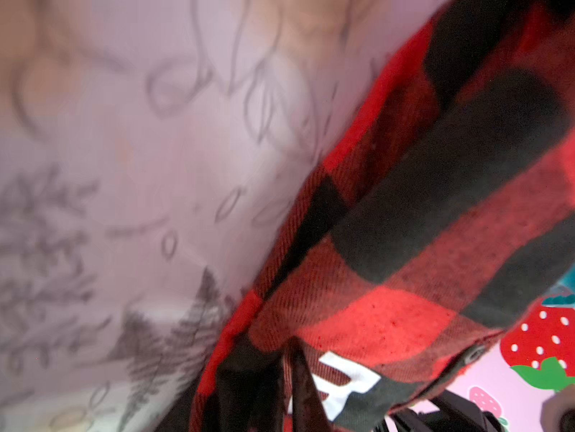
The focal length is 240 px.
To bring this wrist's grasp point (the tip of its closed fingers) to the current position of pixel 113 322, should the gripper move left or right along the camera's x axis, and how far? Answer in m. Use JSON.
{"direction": "left", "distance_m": 0.039}

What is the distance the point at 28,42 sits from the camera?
0.097 feet

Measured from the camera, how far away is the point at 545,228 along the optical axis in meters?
0.066

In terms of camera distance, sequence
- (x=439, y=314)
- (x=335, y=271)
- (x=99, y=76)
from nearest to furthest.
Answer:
(x=99, y=76)
(x=335, y=271)
(x=439, y=314)

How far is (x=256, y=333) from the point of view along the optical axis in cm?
7.4

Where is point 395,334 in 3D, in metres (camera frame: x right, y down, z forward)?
(0.040, 0.042, 0.088)

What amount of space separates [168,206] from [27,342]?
35 millimetres

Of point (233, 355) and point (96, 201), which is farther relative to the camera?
point (233, 355)

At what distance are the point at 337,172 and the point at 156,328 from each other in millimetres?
60

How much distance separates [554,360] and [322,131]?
755 millimetres

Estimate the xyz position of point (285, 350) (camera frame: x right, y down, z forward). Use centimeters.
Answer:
(-0.1, 4.2, 7.9)

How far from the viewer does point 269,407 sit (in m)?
0.064

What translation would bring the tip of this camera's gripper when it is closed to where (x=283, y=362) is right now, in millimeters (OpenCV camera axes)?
(-2, -6, -9)

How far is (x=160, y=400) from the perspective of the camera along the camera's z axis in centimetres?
7.5

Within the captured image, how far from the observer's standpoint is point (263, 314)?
0.073 m

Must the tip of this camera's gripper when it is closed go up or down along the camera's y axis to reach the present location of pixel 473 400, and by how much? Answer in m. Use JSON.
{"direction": "down", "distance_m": 0.363}

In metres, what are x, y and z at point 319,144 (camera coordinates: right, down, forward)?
(0.008, -0.017, 0.062)

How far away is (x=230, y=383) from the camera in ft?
0.252

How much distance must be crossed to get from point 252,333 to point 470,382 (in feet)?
2.499

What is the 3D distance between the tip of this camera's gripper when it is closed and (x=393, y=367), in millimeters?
49

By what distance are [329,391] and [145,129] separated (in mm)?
117

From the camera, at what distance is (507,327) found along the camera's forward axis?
0.320 ft

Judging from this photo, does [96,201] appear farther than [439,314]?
No

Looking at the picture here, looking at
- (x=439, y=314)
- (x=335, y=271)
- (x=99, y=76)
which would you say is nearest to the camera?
(x=99, y=76)

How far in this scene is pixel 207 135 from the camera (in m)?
0.046
